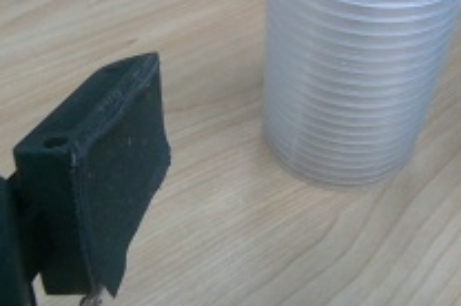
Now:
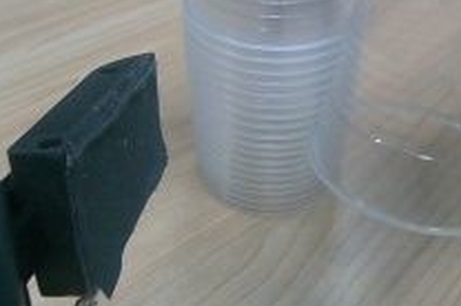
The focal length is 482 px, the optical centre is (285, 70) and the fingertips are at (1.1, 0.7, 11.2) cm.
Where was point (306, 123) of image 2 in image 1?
[395, 91]
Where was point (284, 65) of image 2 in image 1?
[379, 24]
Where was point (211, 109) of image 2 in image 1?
[288, 69]
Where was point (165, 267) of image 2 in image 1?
[233, 237]
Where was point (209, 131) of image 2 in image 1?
[283, 94]
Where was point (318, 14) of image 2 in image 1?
out of view
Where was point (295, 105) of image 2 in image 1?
[386, 70]
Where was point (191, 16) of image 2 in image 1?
out of view
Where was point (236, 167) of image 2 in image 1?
[309, 135]
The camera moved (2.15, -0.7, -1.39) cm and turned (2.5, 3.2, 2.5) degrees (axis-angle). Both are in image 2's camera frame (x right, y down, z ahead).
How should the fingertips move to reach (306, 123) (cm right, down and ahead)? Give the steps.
Match in image 1: (395, 91)
Lens distortion: small
Corrected for the turn = (395, 91) rotated by (-2.5, -3.2, -2.5) degrees = (369, 108)
Parallax in x = 369 - 306 = 63 px
Pixels from centre = 369 - 285 = 84 px
Depth = (focal length * move right - pixels from centre * move ahead) / parallax = (482 * 2.15 - 84 * (-1.39)) / 63 = (1036.3 - (-116.76)) / 63 = 1153.06 / 63 = 18.3 cm
Right of the camera = (x - centre x) * depth / focal length = (306 - 285) * 18.3 / 482 = 0.8 cm
Down from the camera = (y - centre y) * depth / focal length = (123 - 70) * 18.3 / 482 = 2.0 cm
From the fingertips = (right, down, depth) - fingertips = (0.8, 2.0, 18.3) - (1.1, 0.7, 11.2) = (-0.3, 1.3, 7.1) cm
Is that point where the fingertips would close? no
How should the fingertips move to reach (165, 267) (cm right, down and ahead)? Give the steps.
Match in image 1: (233, 237)
Lens distortion: small
Corrected for the turn = (233, 237) rotated by (-2.5, -3.2, -2.5) degrees = (212, 265)
Parallax in x = 212 - 165 = 47 px
Pixels from centre = 212 - 285 = -73 px
Depth = (focal length * move right - pixels from centre * move ahead) / parallax = (482 * 2.15 - (-73) * (-1.39)) / 47 = (1036.3 - 101.47) / 47 = 934.83 / 47 = 19.9 cm
Right of the camera = (x - centre x) * depth / focal length = (165 - 285) * 19.9 / 482 = -5.0 cm
Down from the camera = (y - centre y) * depth / focal length = (267 - 70) * 19.9 / 482 = 8.1 cm
From the fingertips = (right, down, depth) - fingertips = (-5.0, 8.1, 19.9) - (1.1, 0.7, 11.2) = (-6.1, 7.4, 8.7) cm
Is that point where the fingertips would close? no
